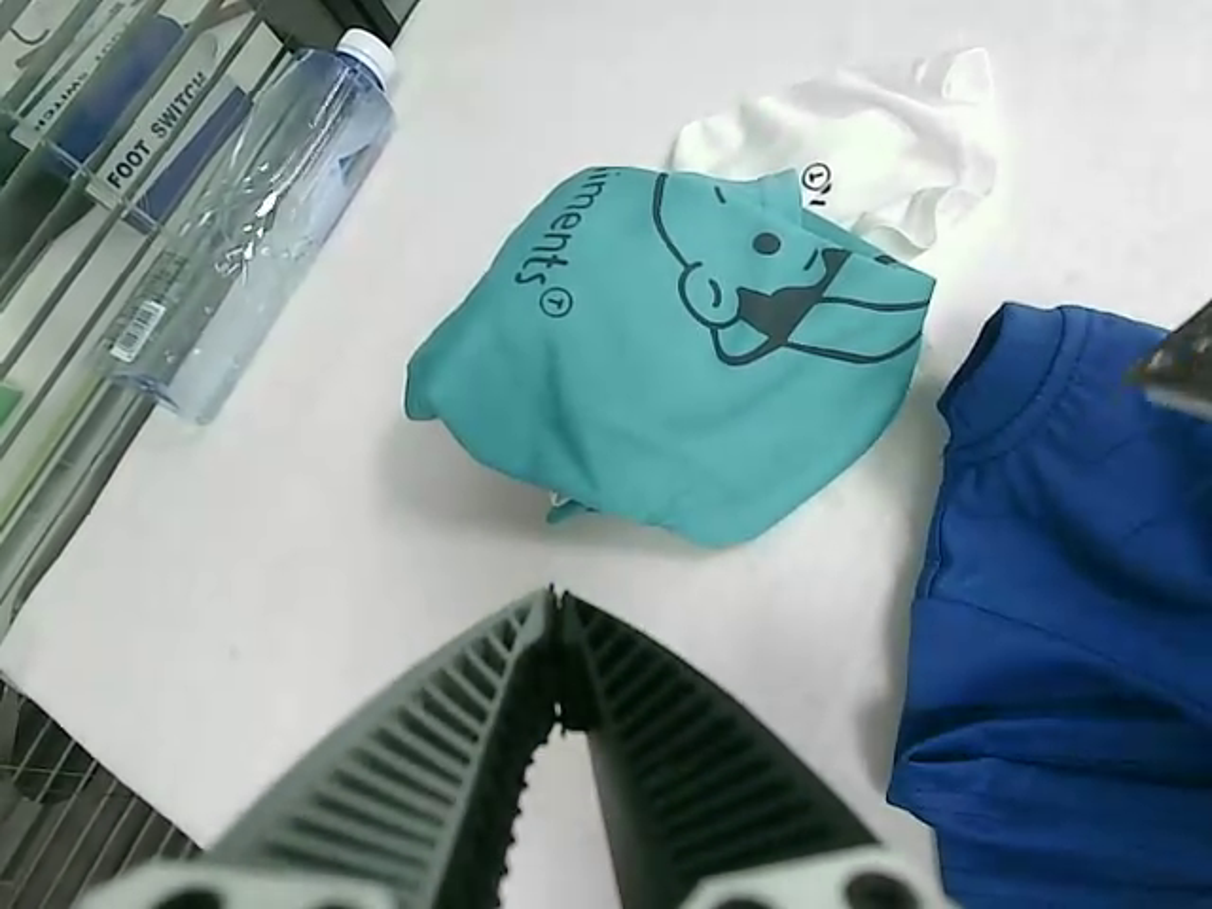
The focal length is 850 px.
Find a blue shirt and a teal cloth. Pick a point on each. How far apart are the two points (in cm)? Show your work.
Blue shirt: at (1053, 748), depth ≈ 24.7 cm
Teal cloth: at (678, 349), depth ≈ 30.8 cm
Offset across the image ≈ 16.0 cm
Depth offset = 30.8 − 24.7 = 6.1 cm
Distance = √(offset across the image² + depth offset²) = √(16.0² + 6.1²) = 17.1 cm
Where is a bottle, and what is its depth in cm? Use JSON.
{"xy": [279, 184], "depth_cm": 46.9}
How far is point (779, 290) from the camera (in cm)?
31.4
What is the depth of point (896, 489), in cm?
30.3
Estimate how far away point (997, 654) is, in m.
0.261
